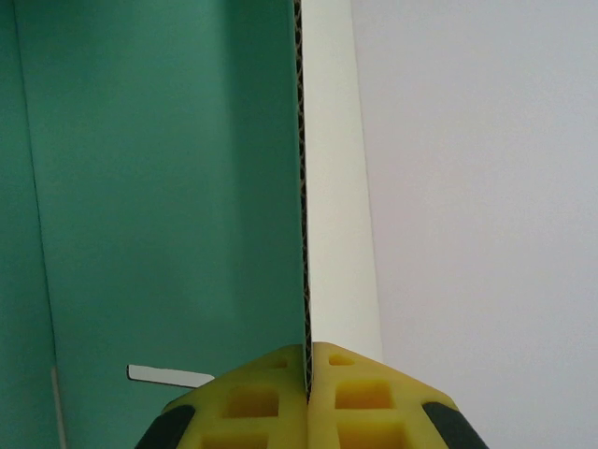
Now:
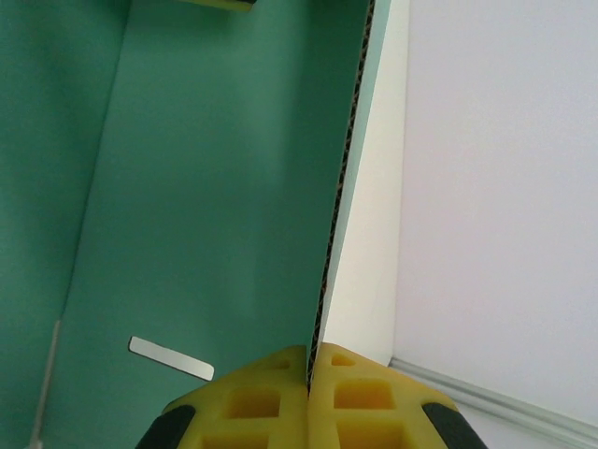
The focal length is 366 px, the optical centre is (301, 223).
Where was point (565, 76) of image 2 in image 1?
[507, 184]
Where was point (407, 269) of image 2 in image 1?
hidden
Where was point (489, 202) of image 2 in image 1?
[463, 300]
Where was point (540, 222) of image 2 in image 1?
[516, 317]
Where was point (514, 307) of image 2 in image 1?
[510, 407]
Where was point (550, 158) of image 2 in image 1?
[511, 256]
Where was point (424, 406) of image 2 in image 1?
on the gripper
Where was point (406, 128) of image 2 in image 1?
[374, 235]
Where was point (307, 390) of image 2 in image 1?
on the gripper
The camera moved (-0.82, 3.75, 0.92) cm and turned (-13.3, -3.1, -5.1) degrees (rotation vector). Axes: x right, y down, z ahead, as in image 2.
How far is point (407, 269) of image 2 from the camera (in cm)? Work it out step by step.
Same point in image 1: hidden, so can't triangulate
Estimated depth ≈ 57.6 cm
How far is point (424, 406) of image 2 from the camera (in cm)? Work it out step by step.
Same point in image 1: it moves with the camera, so can't triangulate
Estimated depth ≈ 6.3 cm
